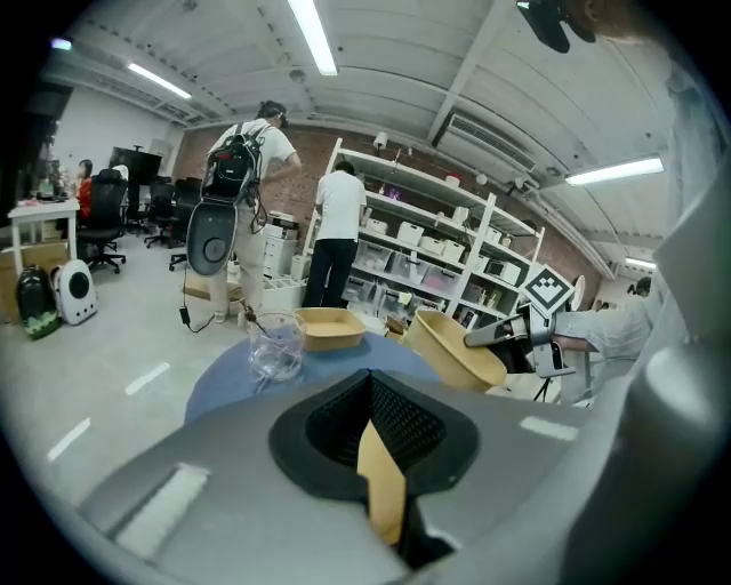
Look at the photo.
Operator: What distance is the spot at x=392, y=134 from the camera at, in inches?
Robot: Maybe 76.4 in.
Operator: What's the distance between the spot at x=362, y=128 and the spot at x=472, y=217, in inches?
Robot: Approximately 81.9 in.
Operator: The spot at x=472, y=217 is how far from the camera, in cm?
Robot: Estimated at 221.4 cm.
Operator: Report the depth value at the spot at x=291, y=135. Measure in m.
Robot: Its depth is about 2.114 m.
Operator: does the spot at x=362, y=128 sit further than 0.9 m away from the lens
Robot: yes
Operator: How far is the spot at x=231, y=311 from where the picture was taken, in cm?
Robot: Close to 122.4 cm.
